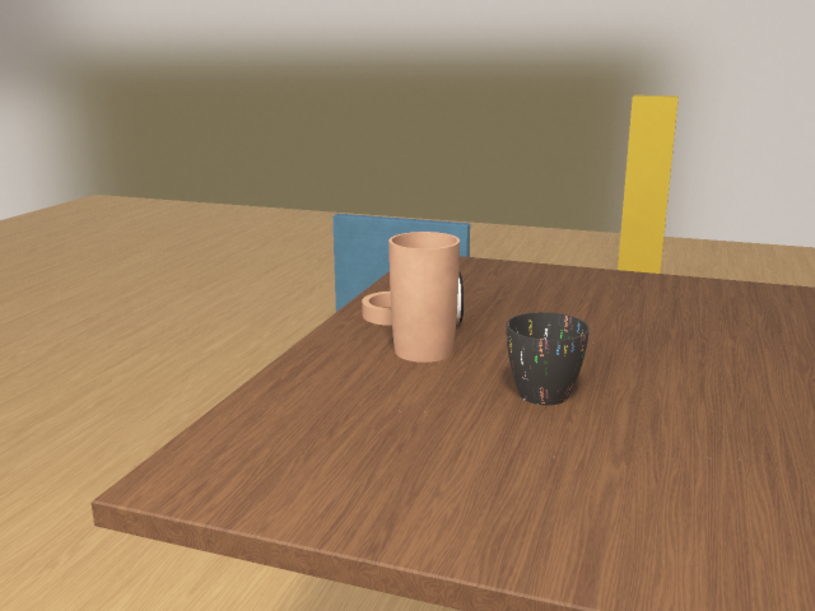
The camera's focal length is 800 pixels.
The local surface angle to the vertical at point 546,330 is 7 degrees.
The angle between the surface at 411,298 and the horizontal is 88 degrees.
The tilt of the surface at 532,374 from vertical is 13 degrees.
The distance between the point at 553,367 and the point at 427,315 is 20.3 cm.
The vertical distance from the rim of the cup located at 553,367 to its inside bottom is 8.8 cm.
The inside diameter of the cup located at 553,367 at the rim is 9.4 cm.
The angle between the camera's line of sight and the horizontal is 19 degrees.
